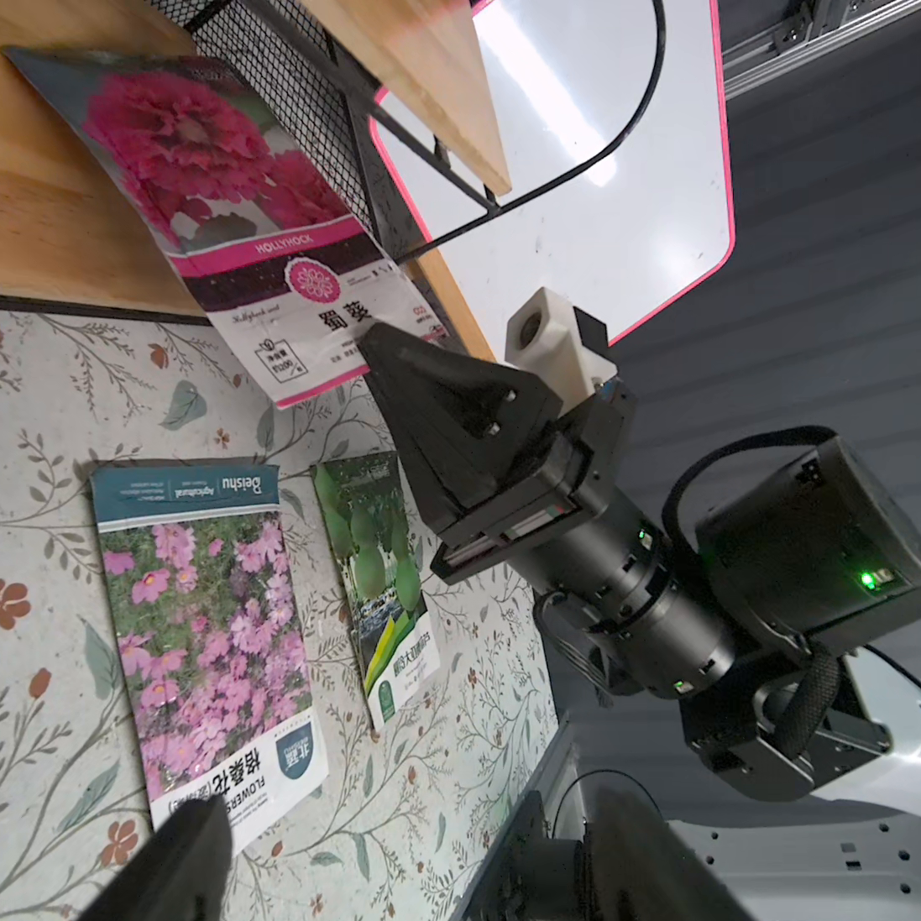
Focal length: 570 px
the hollyhock seed bag at (210, 174) ahead of fingertips along the gripper's pointing direction ... 9in
L/R of the hollyhock seed bag at (210, 174) w.r.t. gripper ... left
